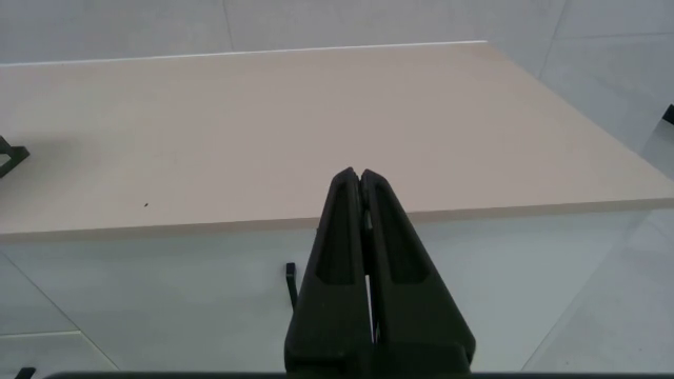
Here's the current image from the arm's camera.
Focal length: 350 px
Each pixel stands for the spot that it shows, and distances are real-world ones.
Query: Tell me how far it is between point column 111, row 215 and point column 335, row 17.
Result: around 0.691 m
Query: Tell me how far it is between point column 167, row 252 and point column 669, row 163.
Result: around 1.676 m
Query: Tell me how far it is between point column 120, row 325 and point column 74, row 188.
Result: around 0.262 m
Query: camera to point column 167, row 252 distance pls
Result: around 0.440 m
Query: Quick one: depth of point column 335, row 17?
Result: around 0.841 m
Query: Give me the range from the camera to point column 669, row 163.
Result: around 1.263 m
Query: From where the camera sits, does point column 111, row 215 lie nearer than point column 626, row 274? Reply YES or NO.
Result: YES
